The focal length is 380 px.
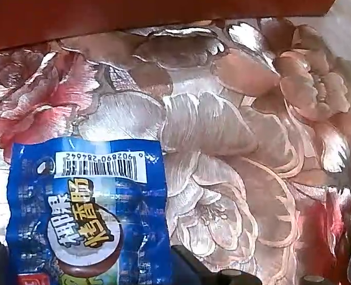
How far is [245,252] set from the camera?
17.4 cm

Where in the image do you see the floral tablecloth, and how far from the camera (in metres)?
[211,114], 0.203 metres

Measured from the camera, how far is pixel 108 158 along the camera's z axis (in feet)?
0.520

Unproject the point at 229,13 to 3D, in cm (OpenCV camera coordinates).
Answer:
(3.7, -8.2, 23.5)

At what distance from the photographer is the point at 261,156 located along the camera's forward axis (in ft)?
0.654

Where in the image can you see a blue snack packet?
[88, 217]

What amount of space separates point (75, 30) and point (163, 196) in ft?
0.353

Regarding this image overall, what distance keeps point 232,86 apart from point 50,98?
0.331ft

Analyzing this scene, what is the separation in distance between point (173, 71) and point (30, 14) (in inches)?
3.28

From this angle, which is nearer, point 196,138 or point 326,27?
point 196,138

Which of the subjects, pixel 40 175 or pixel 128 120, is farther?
pixel 128 120

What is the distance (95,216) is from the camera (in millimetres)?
145

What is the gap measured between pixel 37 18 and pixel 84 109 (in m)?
0.054

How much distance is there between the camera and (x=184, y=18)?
22.5cm

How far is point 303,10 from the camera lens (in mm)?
258

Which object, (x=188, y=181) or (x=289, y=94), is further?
(x=289, y=94)

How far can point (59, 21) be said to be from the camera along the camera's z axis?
0.623 ft

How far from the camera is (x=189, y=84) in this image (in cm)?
20.9

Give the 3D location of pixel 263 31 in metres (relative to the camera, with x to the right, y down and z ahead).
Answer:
(0.062, -0.074, 0.245)
